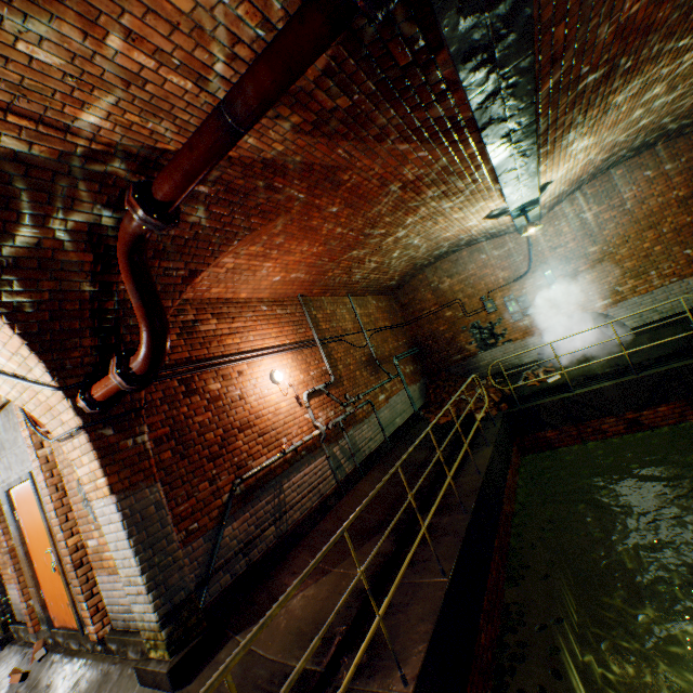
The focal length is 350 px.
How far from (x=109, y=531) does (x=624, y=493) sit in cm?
1000

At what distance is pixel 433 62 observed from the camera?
2.71m

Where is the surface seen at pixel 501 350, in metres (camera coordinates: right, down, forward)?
(4.91, 0.12, 10.95)

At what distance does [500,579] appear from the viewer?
5.02 m

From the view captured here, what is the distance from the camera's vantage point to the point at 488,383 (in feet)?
36.2

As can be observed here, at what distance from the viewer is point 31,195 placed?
2.57 m

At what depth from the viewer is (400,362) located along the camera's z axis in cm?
1077

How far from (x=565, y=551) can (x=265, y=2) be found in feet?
37.9

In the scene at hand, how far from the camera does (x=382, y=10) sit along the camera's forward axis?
171cm

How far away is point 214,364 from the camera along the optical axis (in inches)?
205

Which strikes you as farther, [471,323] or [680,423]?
[471,323]

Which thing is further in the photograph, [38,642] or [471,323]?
[471,323]

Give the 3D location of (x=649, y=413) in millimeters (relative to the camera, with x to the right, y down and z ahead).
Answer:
(6629, 1459, 7590)

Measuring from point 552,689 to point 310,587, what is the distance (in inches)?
160

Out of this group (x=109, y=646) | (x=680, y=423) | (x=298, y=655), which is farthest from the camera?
(x=680, y=423)

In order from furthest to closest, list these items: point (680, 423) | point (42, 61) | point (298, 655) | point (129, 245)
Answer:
point (680, 423), point (298, 655), point (129, 245), point (42, 61)

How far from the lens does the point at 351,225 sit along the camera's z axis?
590 centimetres

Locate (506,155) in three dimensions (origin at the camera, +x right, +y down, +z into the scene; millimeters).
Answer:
(2067, -2473, 4484)

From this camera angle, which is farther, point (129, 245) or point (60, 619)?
point (60, 619)

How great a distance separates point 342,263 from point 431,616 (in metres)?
6.07

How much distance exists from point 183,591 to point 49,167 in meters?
4.02

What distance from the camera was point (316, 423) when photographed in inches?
250

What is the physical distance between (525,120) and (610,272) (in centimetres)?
759
